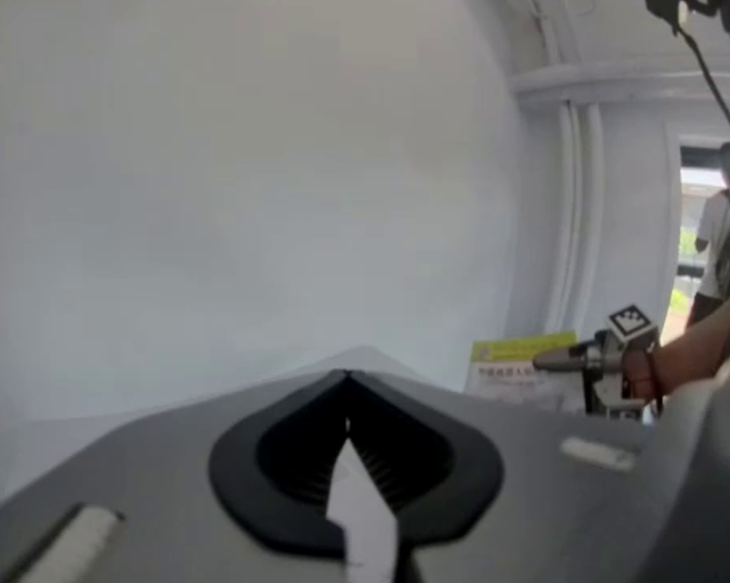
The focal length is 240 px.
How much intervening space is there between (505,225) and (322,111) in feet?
3.722

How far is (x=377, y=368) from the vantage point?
54.6cm

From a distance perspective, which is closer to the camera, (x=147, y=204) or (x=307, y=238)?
(x=147, y=204)

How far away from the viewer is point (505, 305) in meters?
1.428

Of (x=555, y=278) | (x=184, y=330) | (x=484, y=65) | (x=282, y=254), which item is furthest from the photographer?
(x=555, y=278)

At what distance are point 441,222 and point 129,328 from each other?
0.825 m

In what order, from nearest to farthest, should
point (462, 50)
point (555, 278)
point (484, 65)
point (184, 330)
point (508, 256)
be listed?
point (184, 330), point (462, 50), point (484, 65), point (508, 256), point (555, 278)

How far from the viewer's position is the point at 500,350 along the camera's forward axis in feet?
1.354

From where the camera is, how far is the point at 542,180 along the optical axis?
138.9 centimetres

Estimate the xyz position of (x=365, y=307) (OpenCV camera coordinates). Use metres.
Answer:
(0.002, 0.041, 0.610)

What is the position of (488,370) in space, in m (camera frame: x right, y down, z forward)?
(0.217, 0.142, 0.409)

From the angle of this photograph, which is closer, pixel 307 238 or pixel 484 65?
pixel 307 238

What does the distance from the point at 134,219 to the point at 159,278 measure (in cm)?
9.9

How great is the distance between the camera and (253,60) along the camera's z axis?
284mm

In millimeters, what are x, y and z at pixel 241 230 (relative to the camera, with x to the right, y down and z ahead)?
(-207, -100, 368)

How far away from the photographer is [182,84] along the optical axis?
0.756 ft

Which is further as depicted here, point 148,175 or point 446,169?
point 446,169

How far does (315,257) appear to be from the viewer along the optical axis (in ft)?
1.573

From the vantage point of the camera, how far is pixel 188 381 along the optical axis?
0.365 metres

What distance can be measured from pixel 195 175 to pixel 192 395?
38.8 centimetres

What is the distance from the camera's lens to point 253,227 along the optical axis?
1.249ft

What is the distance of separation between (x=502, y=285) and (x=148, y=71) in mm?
1591

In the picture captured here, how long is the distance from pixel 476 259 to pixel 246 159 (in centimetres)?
94.1
